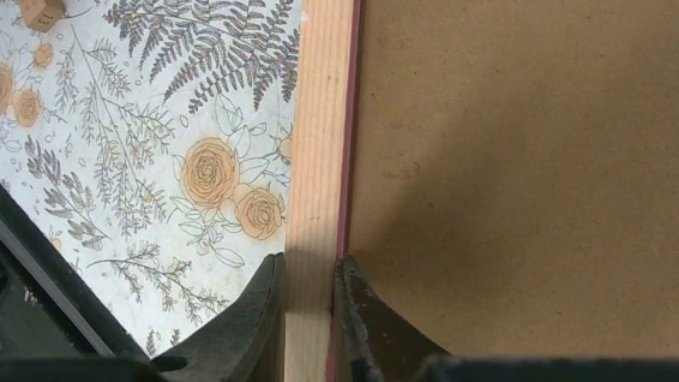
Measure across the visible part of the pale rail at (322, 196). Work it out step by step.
Real size ≈ 1.7 cm
Opposite edges: (289, 194), (348, 198)
Apparent size = √((348 - 289)² + (198 - 194)²) = 59 px
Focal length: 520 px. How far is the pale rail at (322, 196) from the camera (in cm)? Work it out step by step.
Depth = focal length × real size / apparent size = 520 × 1.7 / 59 = 15.0 cm
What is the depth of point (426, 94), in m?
0.149
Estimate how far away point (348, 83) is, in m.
0.145
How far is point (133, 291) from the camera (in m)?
0.314
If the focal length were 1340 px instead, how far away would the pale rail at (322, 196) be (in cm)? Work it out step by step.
Depth = focal length × real size / apparent size = 1340 × 1.7 / 59 = 38.6 cm
